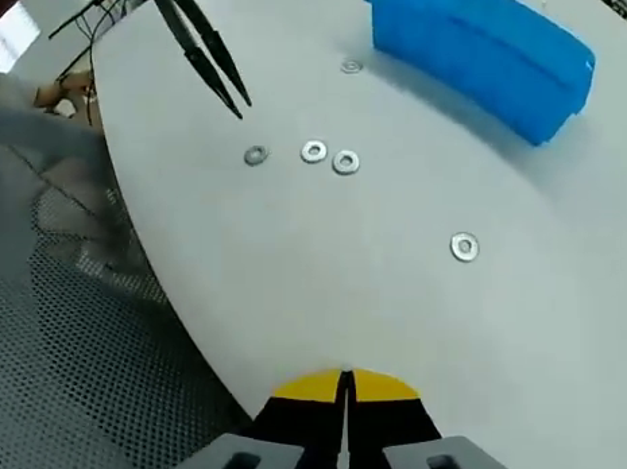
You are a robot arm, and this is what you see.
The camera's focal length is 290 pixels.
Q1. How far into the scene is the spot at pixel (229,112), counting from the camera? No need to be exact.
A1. 0.19 m

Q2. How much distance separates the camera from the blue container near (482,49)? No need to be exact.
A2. 0.12 m

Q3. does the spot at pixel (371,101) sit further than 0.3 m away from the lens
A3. no

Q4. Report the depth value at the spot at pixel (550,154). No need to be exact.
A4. 0.14 m

